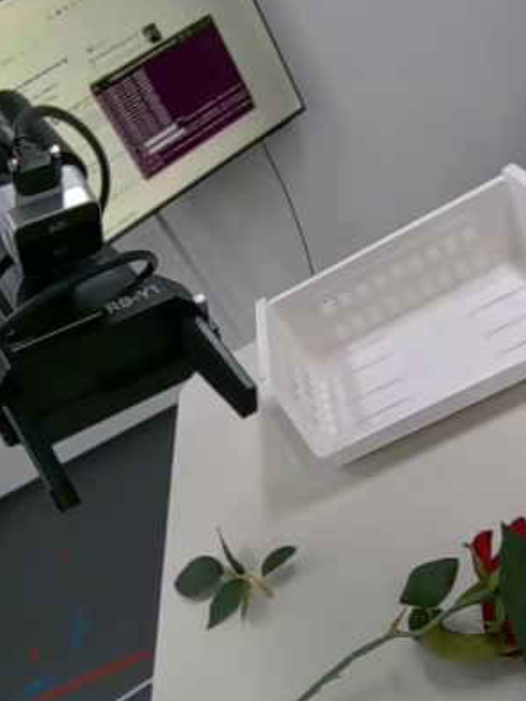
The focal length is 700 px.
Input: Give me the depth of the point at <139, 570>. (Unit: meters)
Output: 2.12 m
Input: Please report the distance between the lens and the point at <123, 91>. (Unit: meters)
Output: 2.02 m
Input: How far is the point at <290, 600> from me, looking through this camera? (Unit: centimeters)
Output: 64 cm
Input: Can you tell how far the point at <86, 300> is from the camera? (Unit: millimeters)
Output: 363 mm
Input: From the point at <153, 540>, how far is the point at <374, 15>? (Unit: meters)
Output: 1.73 m
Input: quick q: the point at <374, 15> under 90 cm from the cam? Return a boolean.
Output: false
